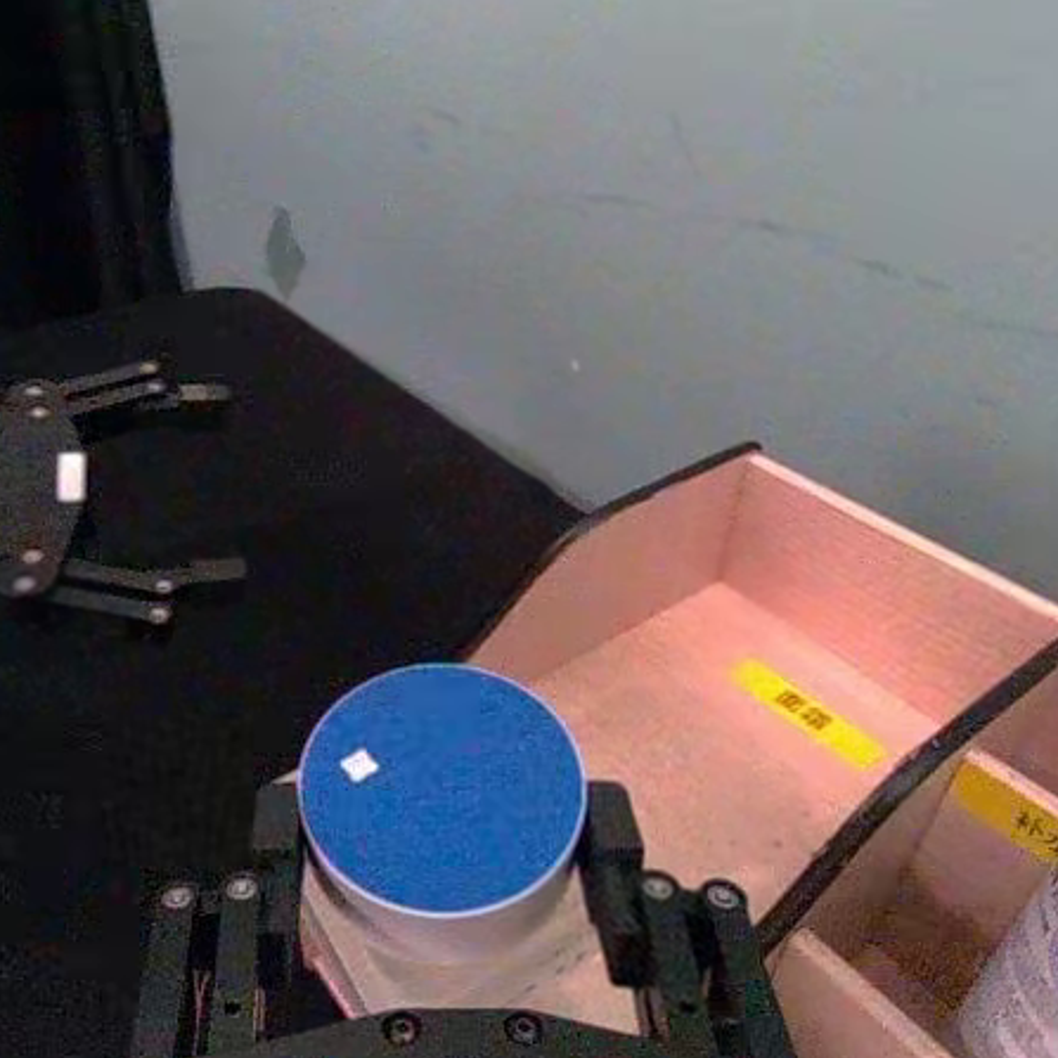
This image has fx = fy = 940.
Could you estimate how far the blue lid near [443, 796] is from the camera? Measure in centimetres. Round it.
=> The distance between the lens and the blue lid near [443, 796] is 15 centimetres.
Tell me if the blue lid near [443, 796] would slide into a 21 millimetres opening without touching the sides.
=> Nope
